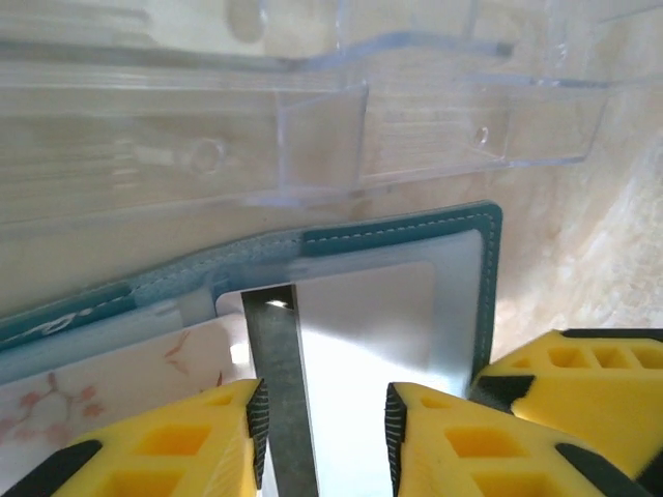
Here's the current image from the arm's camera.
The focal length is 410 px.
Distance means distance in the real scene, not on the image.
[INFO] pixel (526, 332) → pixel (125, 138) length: 8.6 in
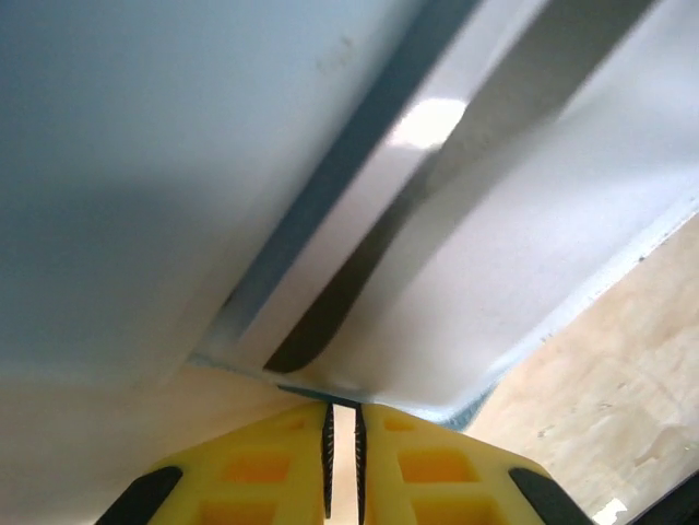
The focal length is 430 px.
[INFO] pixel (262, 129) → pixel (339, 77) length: 0.6 in
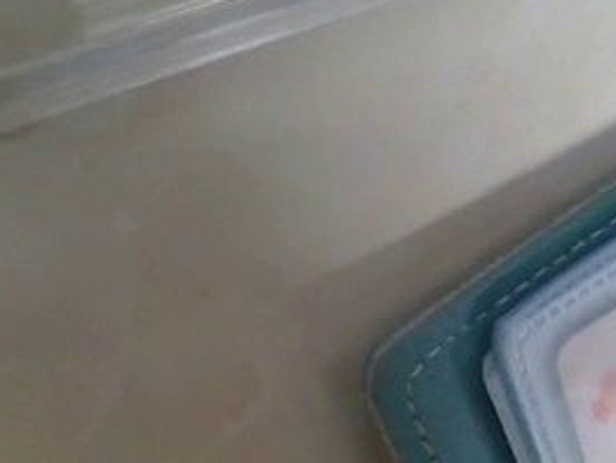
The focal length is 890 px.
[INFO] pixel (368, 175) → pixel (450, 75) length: 0.6 in
